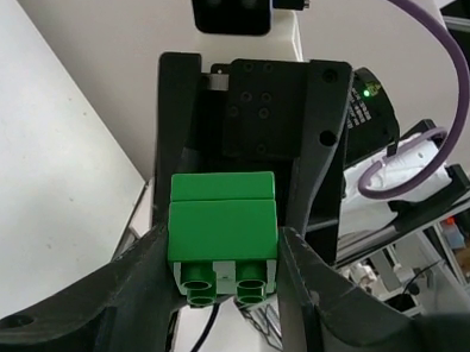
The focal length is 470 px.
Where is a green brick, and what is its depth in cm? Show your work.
Position in the image: (188, 186)
Edges: (171, 188), (272, 185)
Size in the image = √((272 − 171)² + (188 − 185)²) = 101 px
True size ≈ 3.1 cm
Depth = focal length × true size / size in the image = 470 × 3.1 / 101 = 14.4 cm
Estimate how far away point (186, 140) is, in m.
0.209
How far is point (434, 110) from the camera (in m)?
0.799
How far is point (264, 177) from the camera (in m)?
0.142
